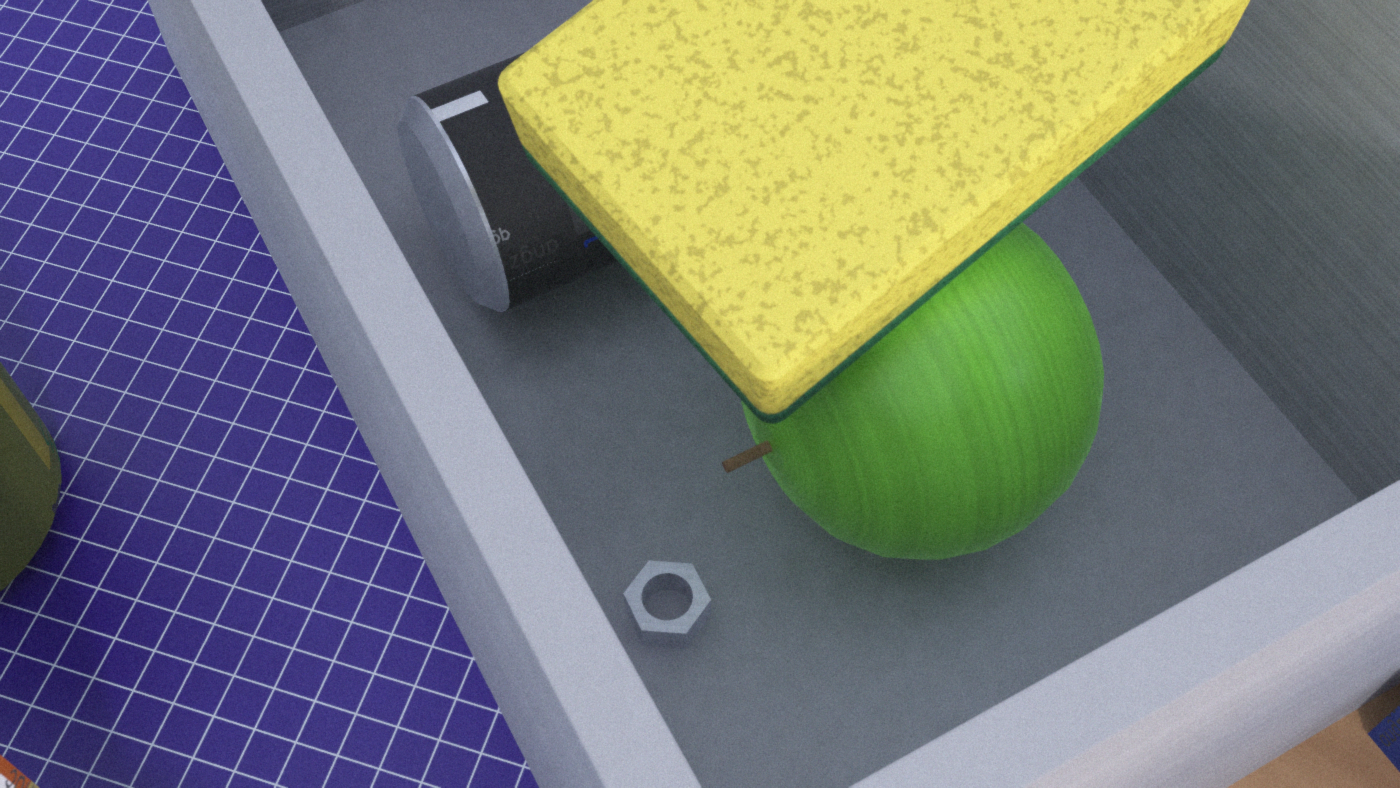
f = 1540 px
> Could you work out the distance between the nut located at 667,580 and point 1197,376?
~5.4 in
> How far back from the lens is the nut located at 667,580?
It's about 13.0 in away.
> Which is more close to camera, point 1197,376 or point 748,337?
Point 748,337, it seems.
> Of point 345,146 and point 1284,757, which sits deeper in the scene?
It would be point 345,146.
